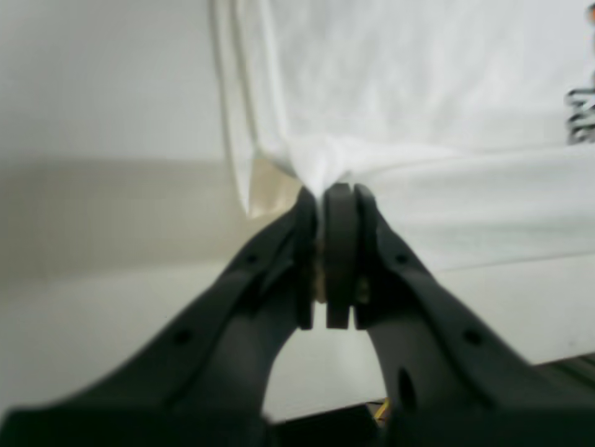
Operator: What's the depth to pixel column 54, row 186? (in meters)
Robot: 0.182 m
Operator: How far off is pixel column 323, row 99 from whoever took this picture? (in meters)
Robot: 0.195 m
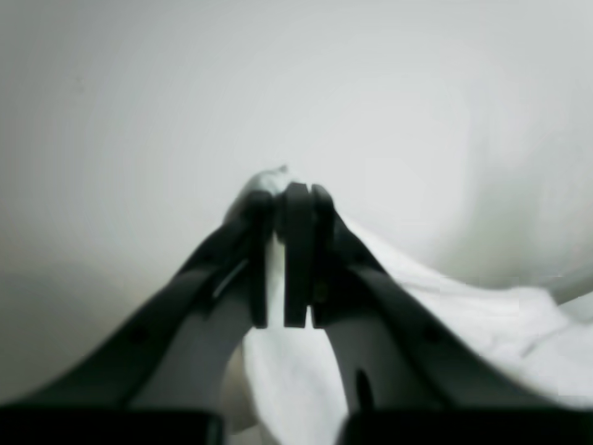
Operator: What's the depth to pixel column 167, row 147? (in meters)
Robot: 0.511 m
Operator: How far off is pixel column 71, row 122 from whoever took this picture? (in meters)
Robot: 0.471 m
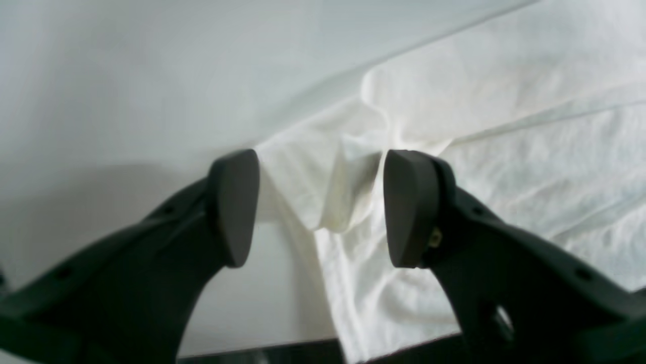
Operator: What's the depth to pixel column 123, row 76? (in meters)
Robot: 0.170 m
Operator: How far off is pixel column 185, row 173 from whoever took this picture? (in meters)
Robot: 0.187 m
